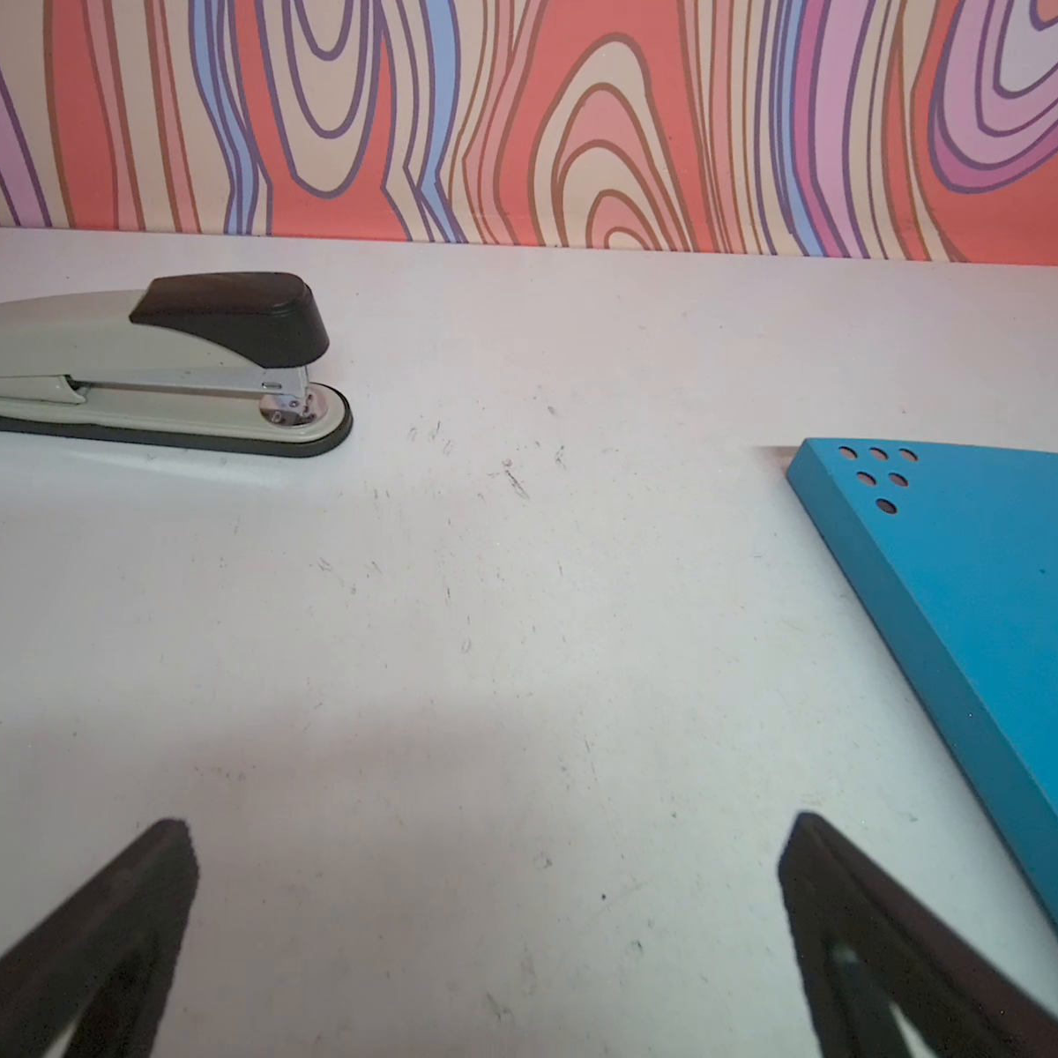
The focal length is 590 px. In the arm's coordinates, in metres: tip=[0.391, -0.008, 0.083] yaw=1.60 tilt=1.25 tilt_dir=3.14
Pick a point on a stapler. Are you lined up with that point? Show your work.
Stapler: at (181, 361)
Spot straight below the gripper: (440, 962)
Error right in the image ≈ -0.106 m
Error up in the image ≈ 0.169 m
Image right, in the arm's axes = (cos(yaw), sin(yaw)) = (cos(1.60), sin(1.60)) = (-0.029, 1.000)
Image up, in the arm's axes = (-sin(yaw), cos(yaw)) = (-1.000, -0.029)
Move = error right × image right + error up × image up = -0.106 × (-0.029, 1.000) + 0.169 × (-1.000, -0.029) = (-0.166, -0.111) m
Goal = tip + move = (0.391, -0.008) + (-0.166, -0.111) = (0.225, -0.119) m
Length of the move = √((-0.166)² + (-0.111)²) = 0.200 m
Lined up (within 0.02 m)? 0.200 ≥ 0.02, so no
